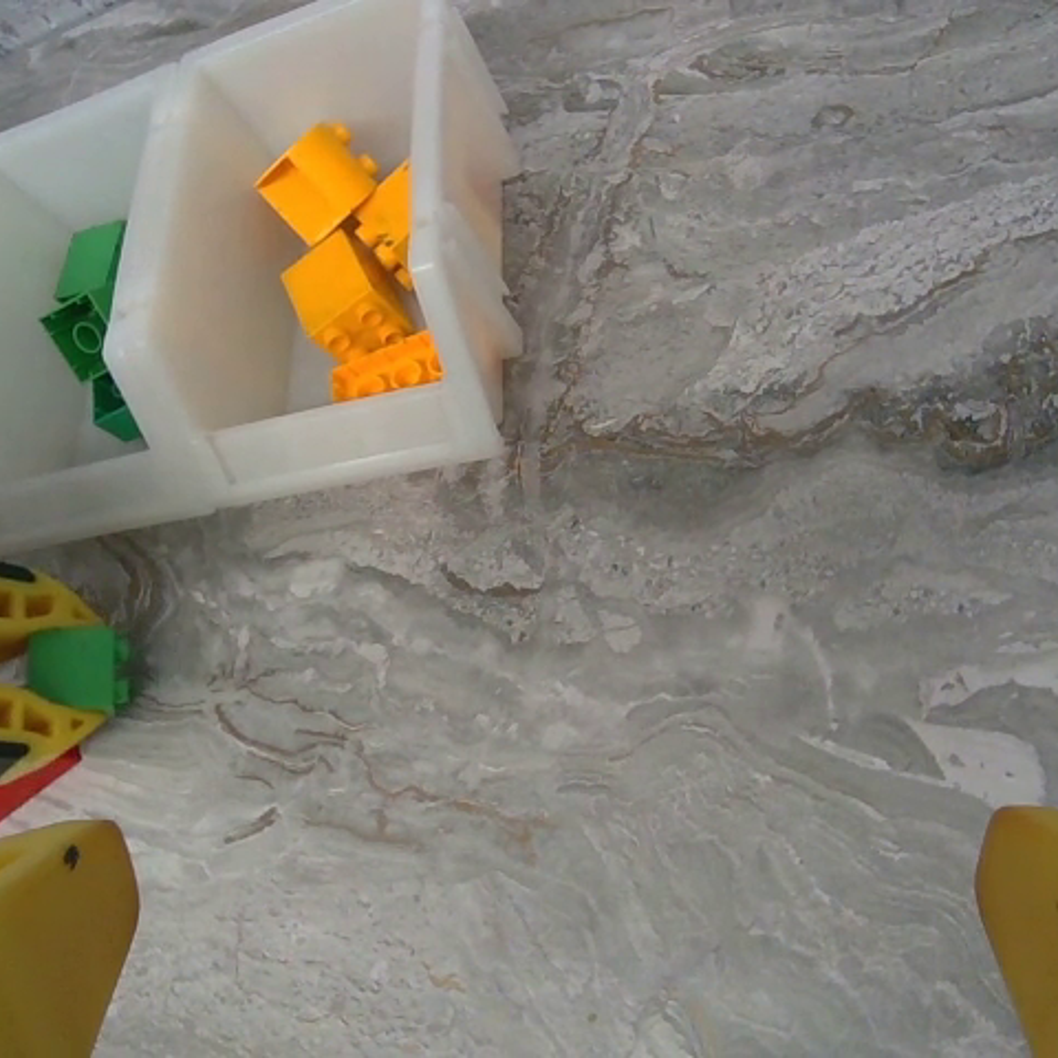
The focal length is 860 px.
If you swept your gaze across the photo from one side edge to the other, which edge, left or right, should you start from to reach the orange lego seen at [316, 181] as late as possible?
right
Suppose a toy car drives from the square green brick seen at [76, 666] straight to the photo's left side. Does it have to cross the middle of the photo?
no
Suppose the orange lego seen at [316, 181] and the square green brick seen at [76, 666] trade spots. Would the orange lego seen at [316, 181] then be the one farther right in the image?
no
